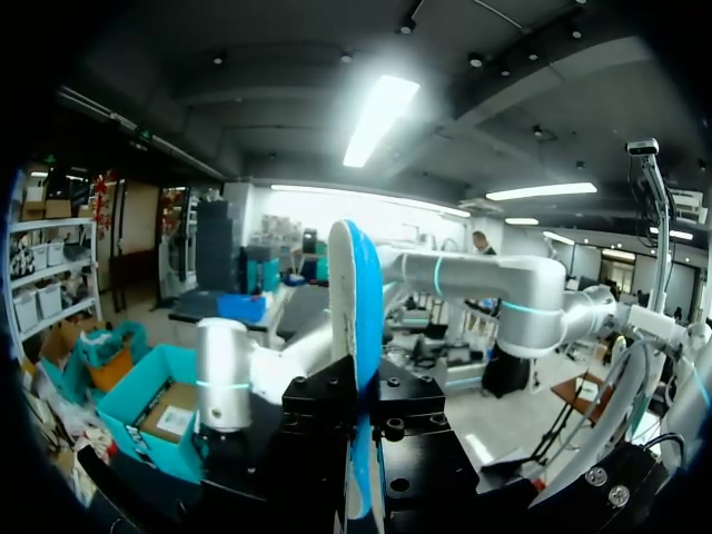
> How much depth separates the spot at pixel (292, 82) from the spot at pixel (451, 218), in meters? Tell me briefly.
Something like 3.70 m.
> What's the distance between the spot at pixel (500, 116) and the spot at pixel (292, 82), in meters? Tell me briefly.
About 2.54 m.
> How far off is the spot at pixel (314, 204) from whoever took this picture, in meters? Tell me briefly.
5.34 m.
> Looking at this photo, what's the depth of the spot at pixel (428, 327), in meters? Tell me briefly.
I'd estimate 2.40 m.
> Depth ordering question: the spot at pixel (319, 302) in front of the spot at pixel (236, 219) relative to the camera? Return a boolean.
false
